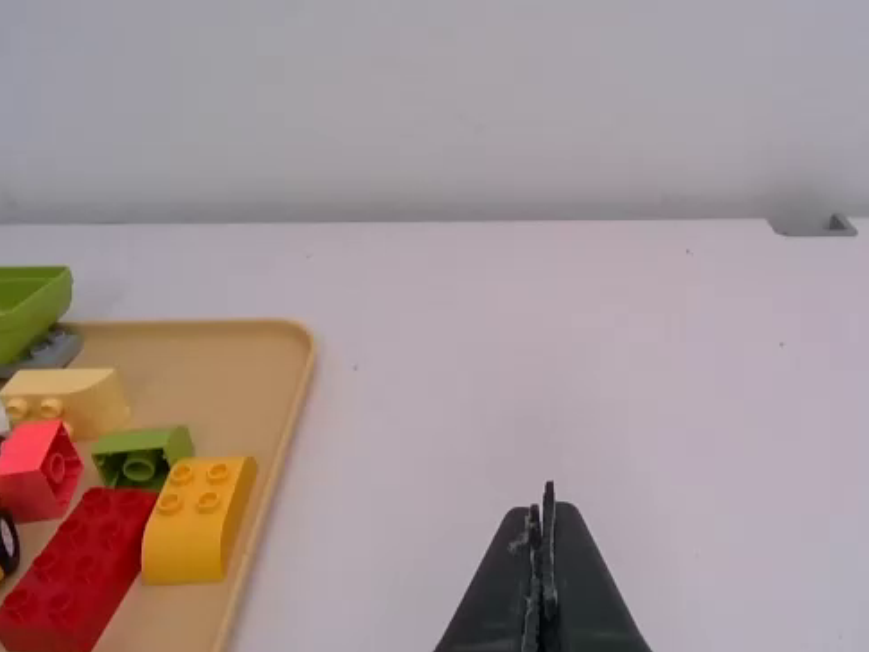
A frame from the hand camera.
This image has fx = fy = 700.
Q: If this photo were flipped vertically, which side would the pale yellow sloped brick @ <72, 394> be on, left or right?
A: Left
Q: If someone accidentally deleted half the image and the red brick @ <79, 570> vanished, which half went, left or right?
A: Left
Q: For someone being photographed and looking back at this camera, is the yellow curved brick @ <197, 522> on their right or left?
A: Right
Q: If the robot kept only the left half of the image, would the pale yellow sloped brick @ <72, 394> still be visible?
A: Yes
